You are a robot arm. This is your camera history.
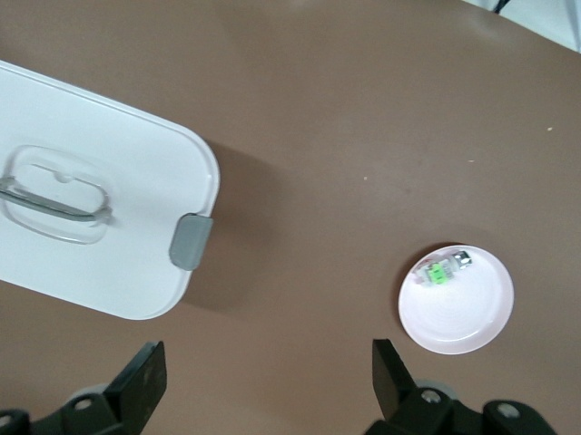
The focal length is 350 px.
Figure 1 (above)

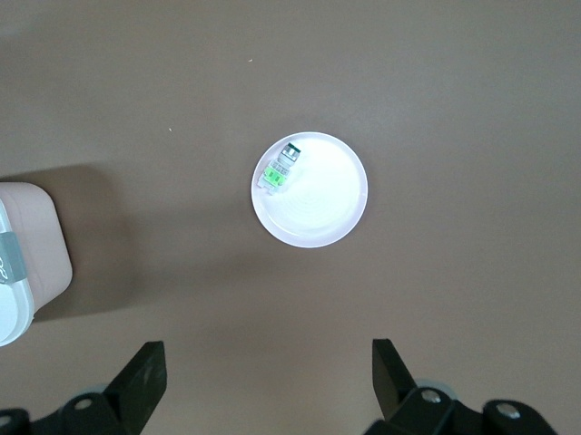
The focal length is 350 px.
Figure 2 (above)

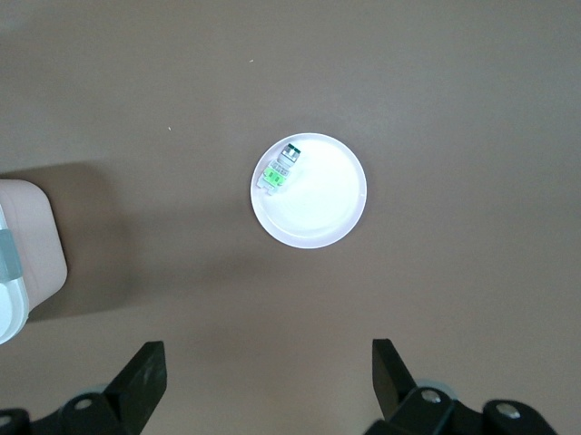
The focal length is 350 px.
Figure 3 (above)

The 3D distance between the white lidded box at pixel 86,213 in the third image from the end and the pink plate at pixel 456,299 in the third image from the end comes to 55.5cm.
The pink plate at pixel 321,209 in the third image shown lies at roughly 57.8cm from the camera.
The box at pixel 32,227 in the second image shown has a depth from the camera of 50.5cm.
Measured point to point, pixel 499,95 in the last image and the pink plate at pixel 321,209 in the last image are 33.4cm apart.
